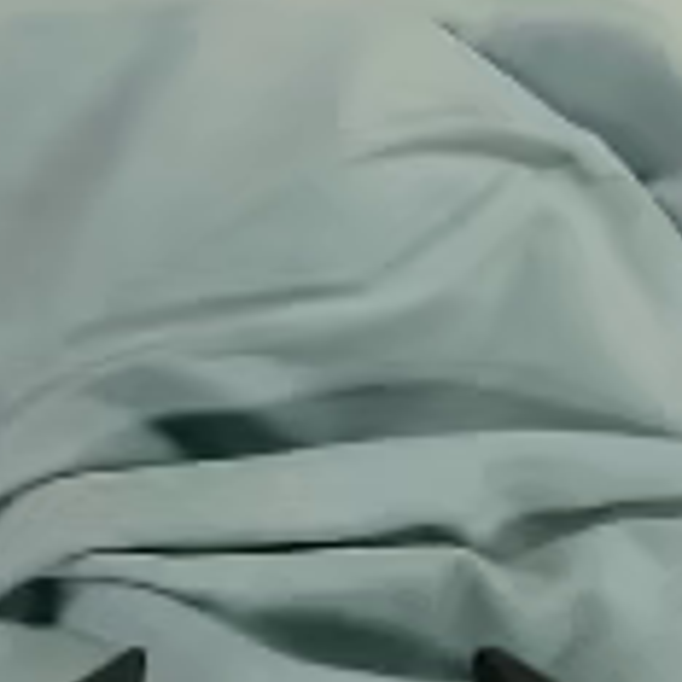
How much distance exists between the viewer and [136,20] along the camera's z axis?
1.190 feet

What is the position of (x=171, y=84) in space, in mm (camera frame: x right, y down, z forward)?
(-45, -68, 356)

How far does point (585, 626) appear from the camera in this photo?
0.303 meters

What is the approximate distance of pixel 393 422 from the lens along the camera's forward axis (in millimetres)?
329

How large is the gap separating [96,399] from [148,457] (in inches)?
0.76

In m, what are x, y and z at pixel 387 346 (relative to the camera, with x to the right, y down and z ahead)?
(0.011, 0.002, 0.331)

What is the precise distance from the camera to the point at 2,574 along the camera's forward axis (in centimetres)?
30.0

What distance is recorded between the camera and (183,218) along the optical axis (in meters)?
0.340

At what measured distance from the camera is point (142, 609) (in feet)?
0.977

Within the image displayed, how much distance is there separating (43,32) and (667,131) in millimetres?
169

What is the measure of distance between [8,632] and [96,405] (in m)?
0.058

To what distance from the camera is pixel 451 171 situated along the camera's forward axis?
34.4 centimetres

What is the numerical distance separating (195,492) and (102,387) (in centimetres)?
3.7

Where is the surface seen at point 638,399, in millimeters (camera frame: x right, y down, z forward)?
(72, 14, 328)

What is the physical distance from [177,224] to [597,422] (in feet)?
0.380

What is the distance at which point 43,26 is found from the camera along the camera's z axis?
1.190 ft

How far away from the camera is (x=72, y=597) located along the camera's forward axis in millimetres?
301

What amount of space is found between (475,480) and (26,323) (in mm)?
119
